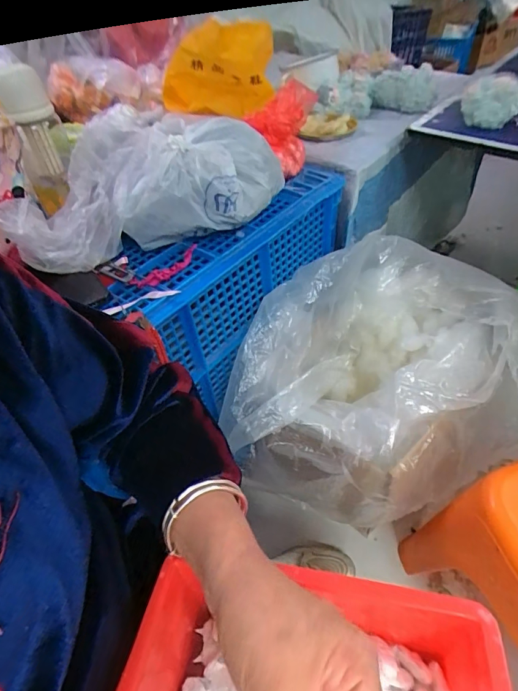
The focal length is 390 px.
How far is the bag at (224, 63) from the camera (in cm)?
71.4
